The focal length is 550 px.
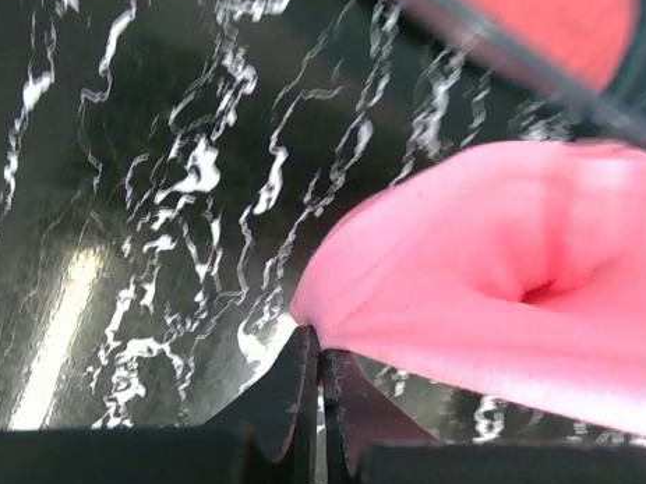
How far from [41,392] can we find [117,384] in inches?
2.04

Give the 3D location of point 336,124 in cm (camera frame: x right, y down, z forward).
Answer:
(1.1, -9.3, 44.1)

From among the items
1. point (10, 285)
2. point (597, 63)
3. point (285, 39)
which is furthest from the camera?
point (597, 63)

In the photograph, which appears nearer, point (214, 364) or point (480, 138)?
point (214, 364)

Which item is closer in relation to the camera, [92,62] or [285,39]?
[92,62]

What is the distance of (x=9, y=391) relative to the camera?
376 millimetres

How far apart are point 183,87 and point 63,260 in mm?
154

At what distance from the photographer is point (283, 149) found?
1.408 ft

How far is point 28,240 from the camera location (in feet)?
1.256

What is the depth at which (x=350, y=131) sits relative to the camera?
0.443 meters

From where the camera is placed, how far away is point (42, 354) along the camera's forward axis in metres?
0.382

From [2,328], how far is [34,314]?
0.075 ft

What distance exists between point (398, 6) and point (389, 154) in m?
0.119

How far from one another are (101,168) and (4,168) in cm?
6.3

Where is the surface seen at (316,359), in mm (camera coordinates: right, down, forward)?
(-1, 26, 119)

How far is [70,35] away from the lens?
0.395 meters

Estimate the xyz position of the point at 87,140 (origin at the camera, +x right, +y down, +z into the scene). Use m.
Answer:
(-0.169, -0.073, 0.395)

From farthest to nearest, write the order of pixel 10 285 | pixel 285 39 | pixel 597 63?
pixel 597 63
pixel 285 39
pixel 10 285

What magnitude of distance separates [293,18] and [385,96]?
0.310 ft

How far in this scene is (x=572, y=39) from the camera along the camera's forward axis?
1.511 ft

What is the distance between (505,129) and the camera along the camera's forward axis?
18.81 inches

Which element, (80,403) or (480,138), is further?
(480,138)

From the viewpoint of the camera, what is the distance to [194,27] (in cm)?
41.6
